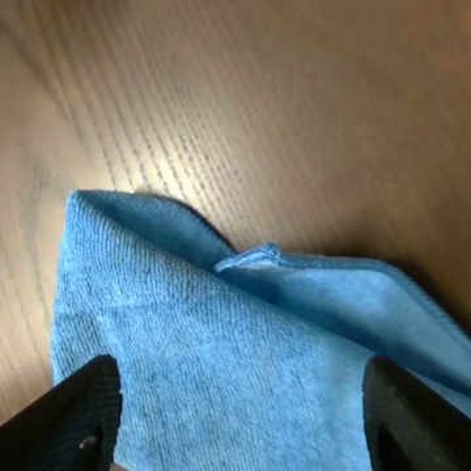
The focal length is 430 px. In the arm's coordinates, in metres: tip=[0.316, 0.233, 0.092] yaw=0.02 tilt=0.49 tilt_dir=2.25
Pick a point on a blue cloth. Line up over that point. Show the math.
Blue cloth: at (242, 334)
Spot straight below the gripper: (303, 305)
Gap right in the image: about -0.022 m
Gap up in the image: about -0.010 m
Image right, in the arm's axes = (cos(yaw), sin(yaw)) = (cos(0.02), sin(0.02)) = (1.000, 0.020)
Image up, in the arm's axes = (-sin(yaw), cos(yaw)) = (-0.020, 1.000)
Move = gap right * image right + gap up * image up = -0.022 * (1.000, 0.020) + (-0.010) * (-0.020, 1.000) = (-0.022, -0.010) m
New position = tip + move = (0.316, 0.233) + (-0.022, -0.010) = (0.294, 0.223) m
Distance to move = sqrt((-0.022)^2 + (-0.010)^2) = 0.024 m
Lined up already (within 0.02 m)? 0.024 >= 0.02, so no
